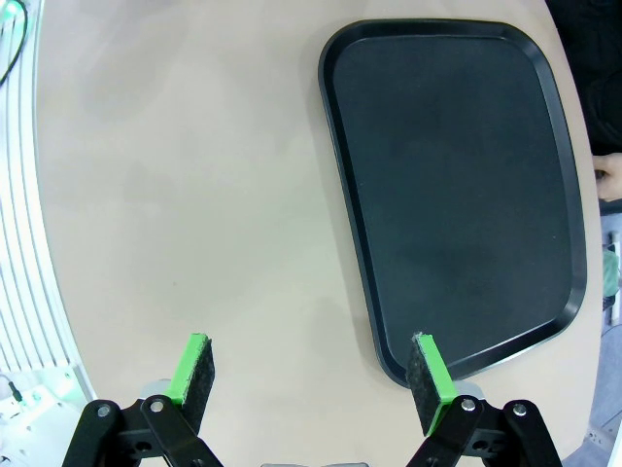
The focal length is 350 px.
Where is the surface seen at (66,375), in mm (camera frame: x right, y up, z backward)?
(-360, -194, -397)

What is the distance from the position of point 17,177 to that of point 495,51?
0.642 metres

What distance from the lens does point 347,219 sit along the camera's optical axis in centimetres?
29.6

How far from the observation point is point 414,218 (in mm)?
298

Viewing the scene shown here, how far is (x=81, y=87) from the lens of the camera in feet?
0.849

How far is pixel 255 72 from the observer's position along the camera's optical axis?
0.909 feet

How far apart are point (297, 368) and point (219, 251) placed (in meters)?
0.125

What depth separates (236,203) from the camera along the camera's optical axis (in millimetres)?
285

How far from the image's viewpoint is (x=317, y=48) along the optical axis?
28.1 centimetres

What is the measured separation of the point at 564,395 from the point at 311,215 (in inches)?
15.95

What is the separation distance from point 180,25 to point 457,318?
0.379 m

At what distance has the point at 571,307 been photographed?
0.324m

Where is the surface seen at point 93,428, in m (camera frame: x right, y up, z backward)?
(-0.058, -0.049, -0.071)

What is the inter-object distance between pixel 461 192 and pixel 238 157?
200 mm

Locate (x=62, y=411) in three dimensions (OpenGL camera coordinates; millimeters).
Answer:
(-374, -252, -386)

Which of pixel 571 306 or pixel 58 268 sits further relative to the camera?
pixel 571 306

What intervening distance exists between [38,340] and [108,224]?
1.028ft

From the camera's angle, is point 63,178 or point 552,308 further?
point 552,308

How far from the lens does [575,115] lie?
0.317m

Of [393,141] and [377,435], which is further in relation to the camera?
[377,435]

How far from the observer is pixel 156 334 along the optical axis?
28.6cm
